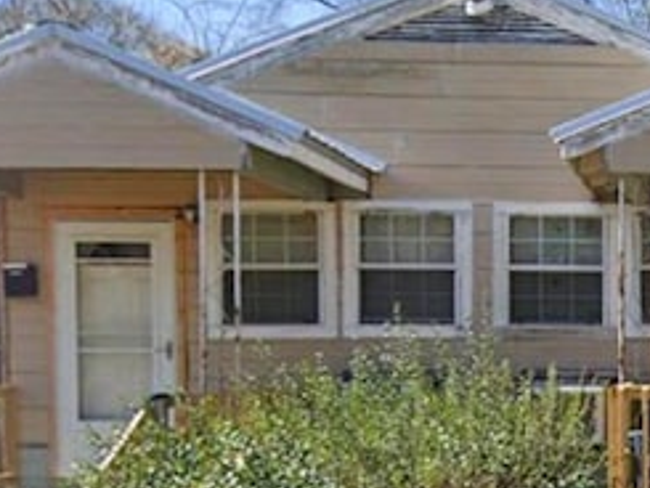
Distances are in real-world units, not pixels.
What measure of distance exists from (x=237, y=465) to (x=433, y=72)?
238 inches

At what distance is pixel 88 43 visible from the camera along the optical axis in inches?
316

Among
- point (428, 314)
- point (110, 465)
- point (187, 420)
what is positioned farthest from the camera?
point (428, 314)

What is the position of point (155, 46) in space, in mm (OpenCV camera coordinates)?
(-3161, -3707, 21908)

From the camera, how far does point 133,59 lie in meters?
7.96

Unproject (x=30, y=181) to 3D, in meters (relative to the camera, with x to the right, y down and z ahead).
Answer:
(-2.46, -0.50, 9.77)

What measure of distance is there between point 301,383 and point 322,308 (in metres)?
4.06

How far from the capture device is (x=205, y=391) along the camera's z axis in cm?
812

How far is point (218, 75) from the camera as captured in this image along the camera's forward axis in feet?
33.1

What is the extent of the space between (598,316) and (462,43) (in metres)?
2.70

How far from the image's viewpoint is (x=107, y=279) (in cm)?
988

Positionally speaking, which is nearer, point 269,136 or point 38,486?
point 269,136

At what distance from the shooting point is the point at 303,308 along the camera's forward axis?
9.65 metres

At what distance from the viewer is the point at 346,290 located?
9.62 meters

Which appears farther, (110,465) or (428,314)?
(428,314)

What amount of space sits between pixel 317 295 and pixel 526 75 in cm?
269

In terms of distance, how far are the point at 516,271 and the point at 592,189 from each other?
0.97 metres

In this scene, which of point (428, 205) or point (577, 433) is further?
point (428, 205)

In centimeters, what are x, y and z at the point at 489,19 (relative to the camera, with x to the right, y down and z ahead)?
(147, -198, 988)

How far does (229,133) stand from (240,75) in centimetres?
249

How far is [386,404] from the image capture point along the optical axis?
5123mm

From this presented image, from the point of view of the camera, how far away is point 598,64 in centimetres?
973

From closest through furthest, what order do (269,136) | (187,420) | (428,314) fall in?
(187,420)
(269,136)
(428,314)
